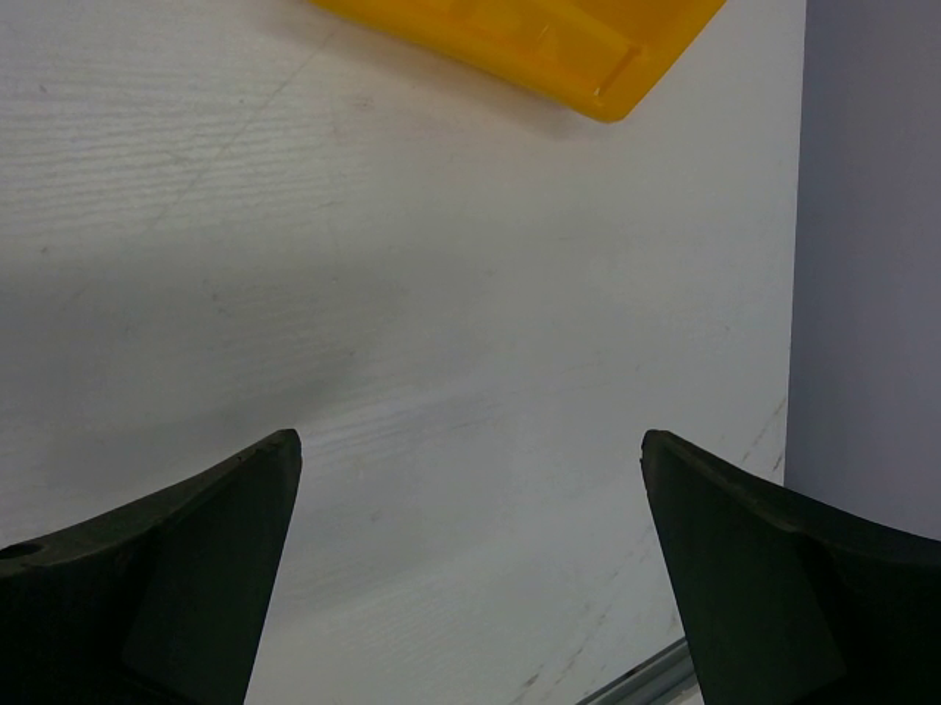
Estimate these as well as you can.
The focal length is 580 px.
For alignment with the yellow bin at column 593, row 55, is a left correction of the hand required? Nope
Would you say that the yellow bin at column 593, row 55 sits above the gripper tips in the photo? Yep.
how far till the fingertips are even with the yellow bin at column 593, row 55 Still 0.123 m.
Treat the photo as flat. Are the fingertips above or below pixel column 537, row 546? In the photo, the fingertips are above pixel column 537, row 546.
